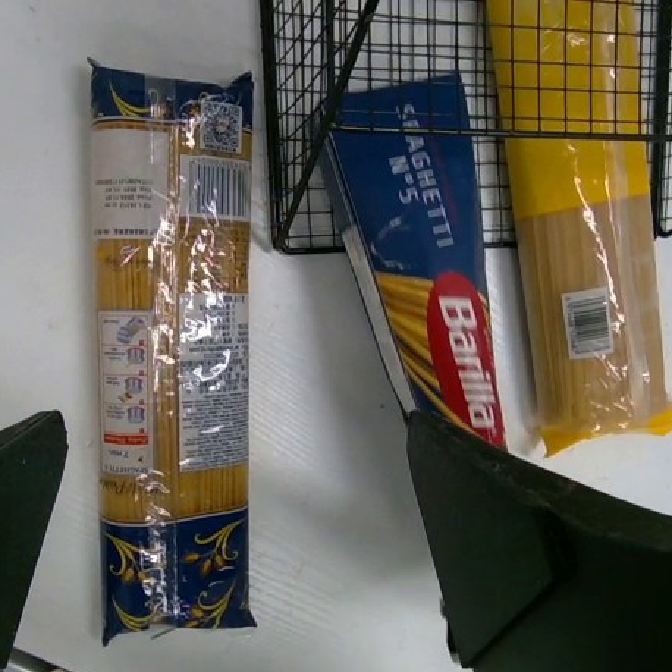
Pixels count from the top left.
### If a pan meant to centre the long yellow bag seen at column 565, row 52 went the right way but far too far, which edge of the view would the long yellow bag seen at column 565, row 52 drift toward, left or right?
Left

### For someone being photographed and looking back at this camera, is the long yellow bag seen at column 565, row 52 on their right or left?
Left

